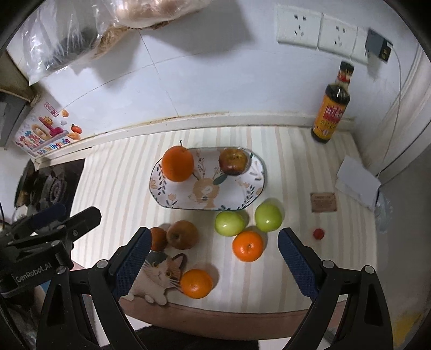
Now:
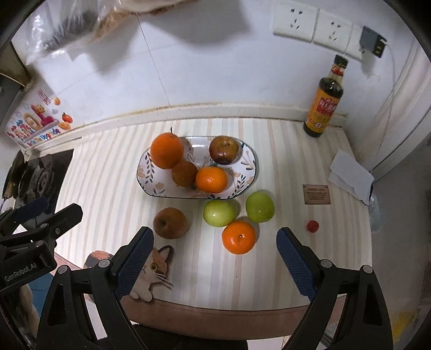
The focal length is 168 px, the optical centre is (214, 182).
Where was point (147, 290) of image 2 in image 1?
[162, 294]
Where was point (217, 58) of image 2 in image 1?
[223, 68]
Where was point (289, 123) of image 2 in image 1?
[297, 130]
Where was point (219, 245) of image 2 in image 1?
[229, 254]
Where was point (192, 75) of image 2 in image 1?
[199, 87]
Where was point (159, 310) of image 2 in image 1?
[173, 313]
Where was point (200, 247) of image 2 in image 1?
[211, 255]
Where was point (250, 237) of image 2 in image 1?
[258, 245]
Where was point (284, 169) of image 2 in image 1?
[292, 178]
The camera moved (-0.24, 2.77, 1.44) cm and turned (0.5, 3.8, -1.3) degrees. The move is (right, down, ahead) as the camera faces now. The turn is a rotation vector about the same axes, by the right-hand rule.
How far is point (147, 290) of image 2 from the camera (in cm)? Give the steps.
Match in image 1: (162, 294)
Lens distortion: too large to triangulate
Depth: about 28.5 cm
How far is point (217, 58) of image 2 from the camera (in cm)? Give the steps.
Match in image 1: (223, 68)
Lens distortion: too large to triangulate
Depth: about 29.0 cm
